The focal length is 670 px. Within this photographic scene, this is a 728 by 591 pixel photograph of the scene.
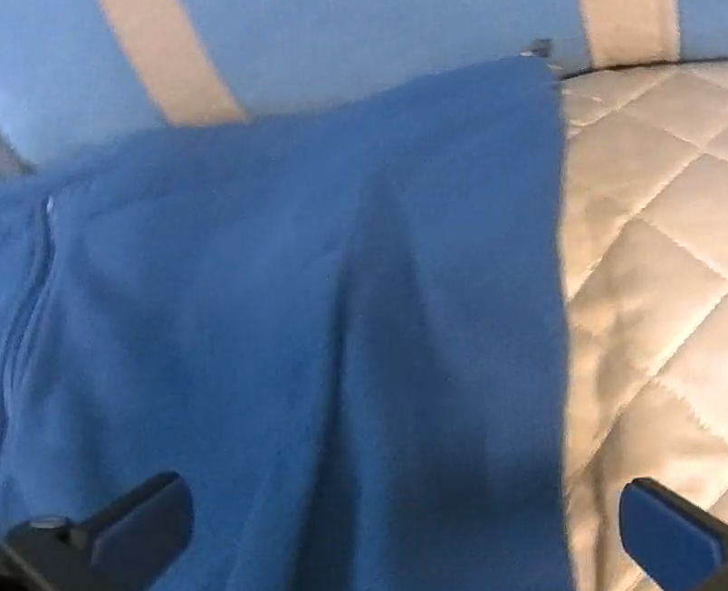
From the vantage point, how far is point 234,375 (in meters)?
0.243

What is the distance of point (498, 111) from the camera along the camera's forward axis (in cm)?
24.8

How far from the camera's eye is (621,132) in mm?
269

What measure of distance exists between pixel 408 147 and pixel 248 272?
3.22 inches

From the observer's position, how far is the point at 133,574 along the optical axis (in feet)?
0.341

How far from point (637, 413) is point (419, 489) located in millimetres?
89

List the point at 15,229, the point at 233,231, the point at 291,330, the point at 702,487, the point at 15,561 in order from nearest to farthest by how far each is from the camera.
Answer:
the point at 15,561 < the point at 702,487 < the point at 291,330 < the point at 233,231 < the point at 15,229

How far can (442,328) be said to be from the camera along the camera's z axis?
0.713 ft

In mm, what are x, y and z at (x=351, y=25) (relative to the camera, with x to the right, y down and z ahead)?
(-7, -126, 294)

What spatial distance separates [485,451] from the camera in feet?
0.646

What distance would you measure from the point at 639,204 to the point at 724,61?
0.107 meters

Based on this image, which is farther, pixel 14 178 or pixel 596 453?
pixel 14 178

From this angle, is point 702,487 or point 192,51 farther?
point 192,51

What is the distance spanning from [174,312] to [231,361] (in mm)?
46

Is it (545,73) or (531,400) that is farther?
(545,73)

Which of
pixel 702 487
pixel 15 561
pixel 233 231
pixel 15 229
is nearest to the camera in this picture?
pixel 15 561

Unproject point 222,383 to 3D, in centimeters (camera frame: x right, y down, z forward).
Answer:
(-5.3, 3.3, 24.4)

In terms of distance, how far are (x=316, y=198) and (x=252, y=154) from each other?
55 mm

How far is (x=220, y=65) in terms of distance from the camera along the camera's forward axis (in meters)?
0.323

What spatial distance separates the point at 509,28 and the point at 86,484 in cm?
26.6

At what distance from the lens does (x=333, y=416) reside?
209 millimetres

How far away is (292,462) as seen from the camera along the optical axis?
0.203 meters

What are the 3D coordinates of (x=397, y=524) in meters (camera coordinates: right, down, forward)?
(0.009, 0.066, 0.183)
